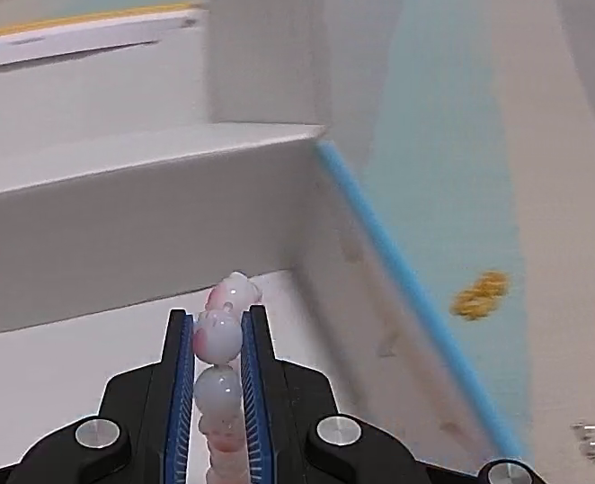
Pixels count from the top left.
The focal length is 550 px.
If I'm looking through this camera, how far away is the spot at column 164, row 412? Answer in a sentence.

The estimated depth of the spot at column 164, row 412 from the camera is 82 mm.

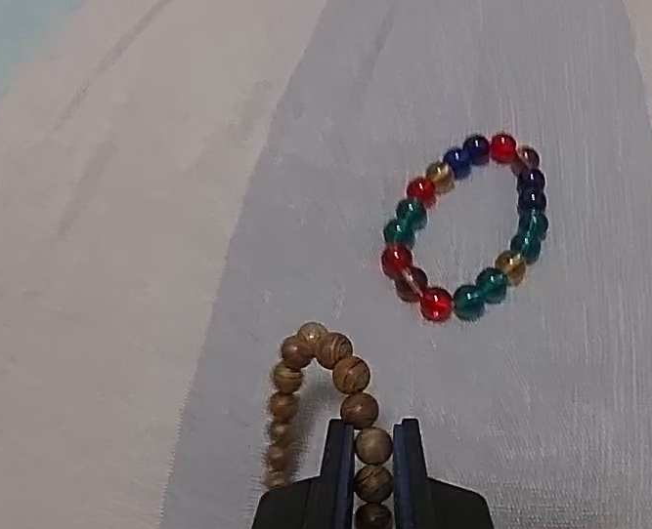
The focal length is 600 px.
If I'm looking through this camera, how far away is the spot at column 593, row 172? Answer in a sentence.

The estimated depth of the spot at column 593, row 172 from the camera is 203 mm.

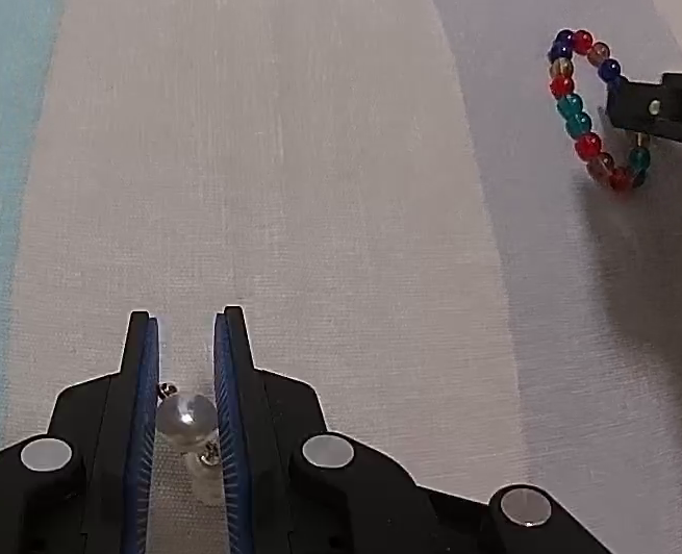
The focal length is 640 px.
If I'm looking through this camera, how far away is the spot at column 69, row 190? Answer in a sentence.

The estimated depth of the spot at column 69, row 190 from the camera is 179 mm.

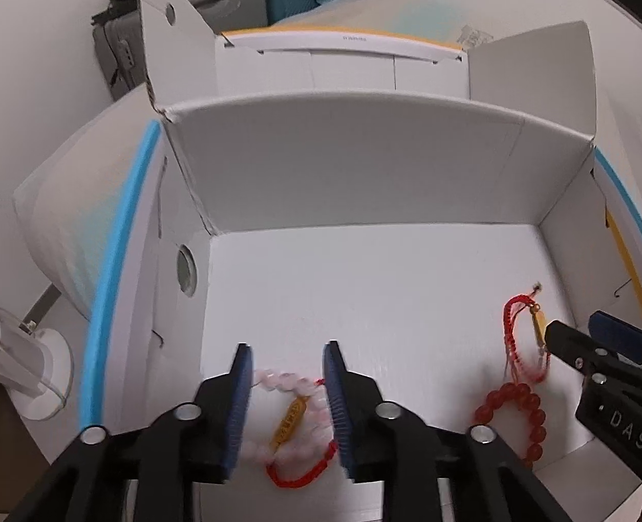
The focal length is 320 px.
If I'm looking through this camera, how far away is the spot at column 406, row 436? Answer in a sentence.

The estimated depth of the spot at column 406, row 436 from the camera is 66 mm.

